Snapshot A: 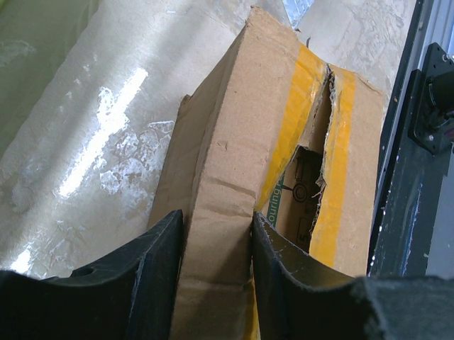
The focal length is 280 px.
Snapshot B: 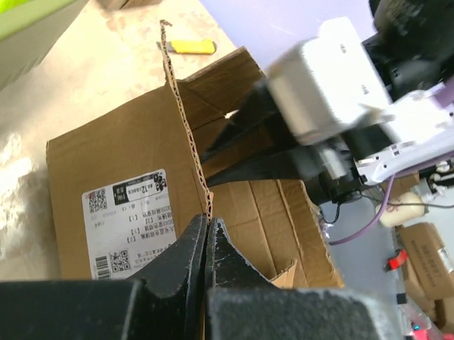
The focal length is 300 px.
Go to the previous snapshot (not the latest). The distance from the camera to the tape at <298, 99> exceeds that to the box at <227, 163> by 1.2 inches.
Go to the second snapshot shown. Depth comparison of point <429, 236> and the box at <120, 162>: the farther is point <429, 236>.
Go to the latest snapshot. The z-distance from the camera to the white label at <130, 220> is 7.9 inches.
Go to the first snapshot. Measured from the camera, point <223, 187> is 5.0 inches away.
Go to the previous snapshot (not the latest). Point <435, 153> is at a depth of 17.6 inches.
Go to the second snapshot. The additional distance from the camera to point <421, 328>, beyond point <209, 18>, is 6.6 inches.
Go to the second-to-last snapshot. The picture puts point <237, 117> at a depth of 5.4 inches.
